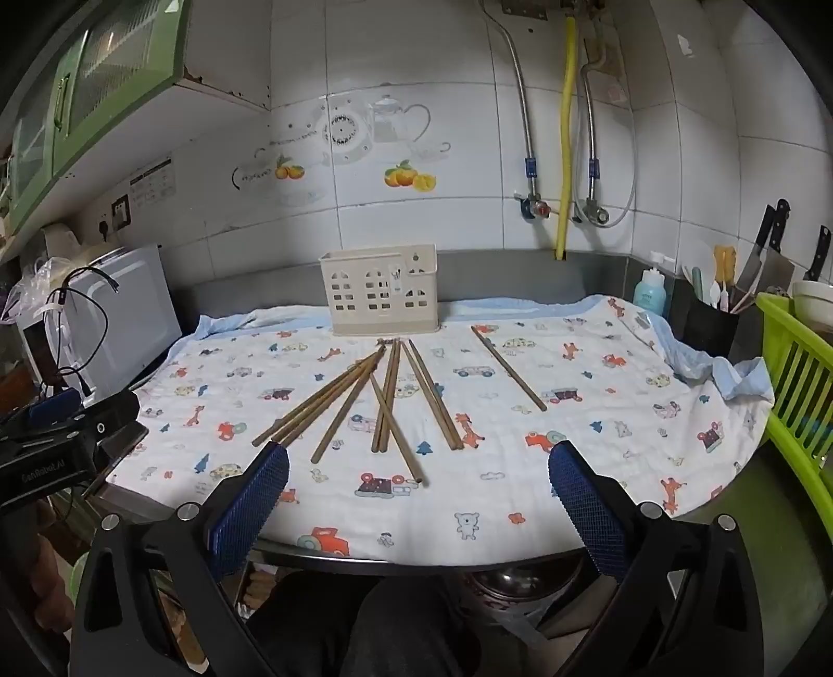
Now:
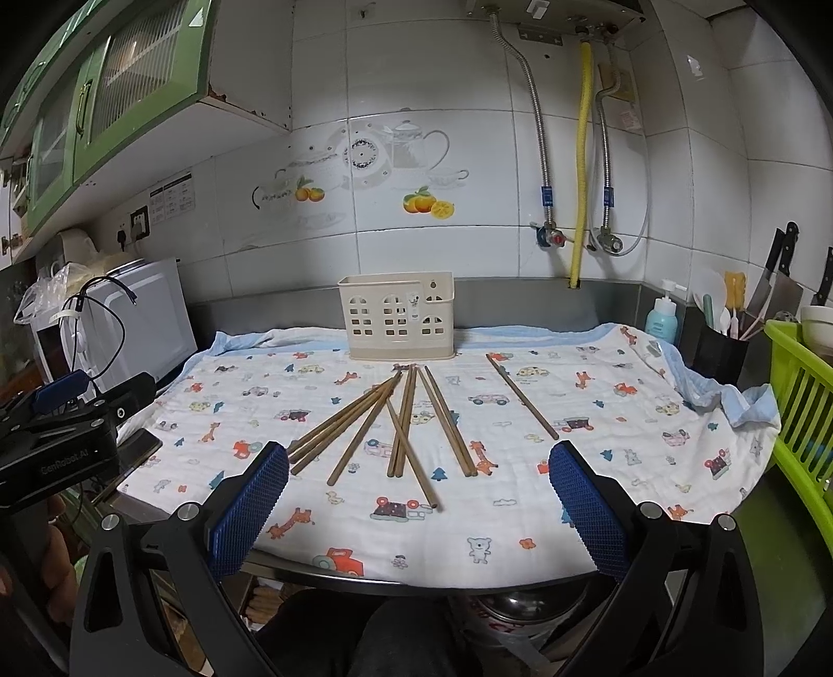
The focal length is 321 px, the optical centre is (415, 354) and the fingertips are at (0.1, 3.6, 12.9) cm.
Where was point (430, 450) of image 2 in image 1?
[415, 423]
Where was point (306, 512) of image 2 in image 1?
[290, 491]
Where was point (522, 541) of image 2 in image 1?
[511, 516]
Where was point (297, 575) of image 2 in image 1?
[285, 557]
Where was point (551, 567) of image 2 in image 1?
[542, 543]
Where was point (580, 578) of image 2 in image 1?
[573, 554]
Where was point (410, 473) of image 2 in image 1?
[394, 447]
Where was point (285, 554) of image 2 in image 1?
[270, 536]
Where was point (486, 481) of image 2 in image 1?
[472, 454]
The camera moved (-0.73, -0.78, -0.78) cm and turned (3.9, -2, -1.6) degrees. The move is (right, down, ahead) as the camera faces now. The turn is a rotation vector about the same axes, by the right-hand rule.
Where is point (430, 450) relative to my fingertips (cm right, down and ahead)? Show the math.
In image 1: (415, 423)
Lens distortion: small
With the camera's turn undone = (415, 423) rotated by (-3.9, 2, 1.6) degrees = (424, 446)
Shift in x = 424 - 430 = -6 px, too small to triangulate
Depth by eye ≈ 35.6 cm
Right of the camera ≈ 1.7 cm
Down from the camera ≈ 10.9 cm
From the fingertips = (right, down, depth) - fingertips = (1.7, 10.9, 35.6) - (0.1, 3.6, 12.9) = (1.6, 7.3, 22.7) cm
Between the fingers? no
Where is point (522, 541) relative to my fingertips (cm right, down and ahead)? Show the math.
In image 1: (511, 516)
Lens distortion: too large to triangulate
Depth by eye ≈ 23.3 cm
Right of the camera ≈ 9.3 cm
Down from the camera ≈ 16.2 cm
From the fingertips = (right, down, depth) - fingertips = (9.3, 16.2, 23.3) - (0.1, 3.6, 12.9) = (9.2, 12.6, 10.4) cm
Between the fingers? no
